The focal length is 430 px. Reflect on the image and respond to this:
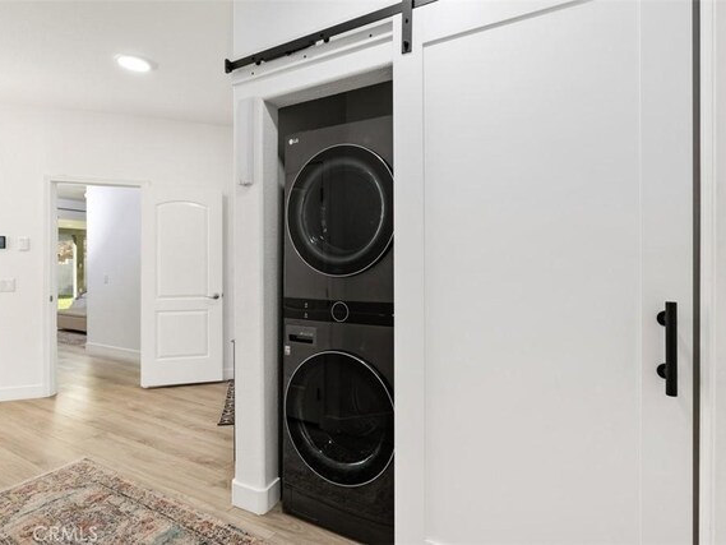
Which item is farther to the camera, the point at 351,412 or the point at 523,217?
the point at 351,412

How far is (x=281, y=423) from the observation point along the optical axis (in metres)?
2.12

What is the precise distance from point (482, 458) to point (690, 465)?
59 centimetres

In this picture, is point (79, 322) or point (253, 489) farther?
point (79, 322)

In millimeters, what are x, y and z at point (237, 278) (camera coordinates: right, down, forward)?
(-608, 31, 2123)

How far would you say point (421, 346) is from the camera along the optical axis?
1.56 metres

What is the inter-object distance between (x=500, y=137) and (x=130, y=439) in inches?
121

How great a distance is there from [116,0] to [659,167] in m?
2.88

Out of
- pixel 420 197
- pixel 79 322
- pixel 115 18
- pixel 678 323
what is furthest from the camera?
pixel 79 322

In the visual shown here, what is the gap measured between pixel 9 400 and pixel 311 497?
11.8 feet

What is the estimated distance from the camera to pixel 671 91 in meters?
1.11

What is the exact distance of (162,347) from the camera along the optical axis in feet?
14.4

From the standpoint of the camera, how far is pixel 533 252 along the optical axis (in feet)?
4.43

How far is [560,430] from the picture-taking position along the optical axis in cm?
131

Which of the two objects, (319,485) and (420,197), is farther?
(319,485)

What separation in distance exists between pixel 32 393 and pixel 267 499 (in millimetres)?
3264

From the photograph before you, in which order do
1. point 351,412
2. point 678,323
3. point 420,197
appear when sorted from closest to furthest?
1. point 678,323
2. point 420,197
3. point 351,412

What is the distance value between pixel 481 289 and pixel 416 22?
3.27 ft

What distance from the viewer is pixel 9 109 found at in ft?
13.2

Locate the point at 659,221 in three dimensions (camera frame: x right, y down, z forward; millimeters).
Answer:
(808, -139, 1139)

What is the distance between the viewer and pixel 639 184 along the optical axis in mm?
1165

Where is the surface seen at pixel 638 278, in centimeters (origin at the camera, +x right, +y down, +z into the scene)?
(77, 2, 118)

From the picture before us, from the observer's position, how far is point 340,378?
6.13 feet
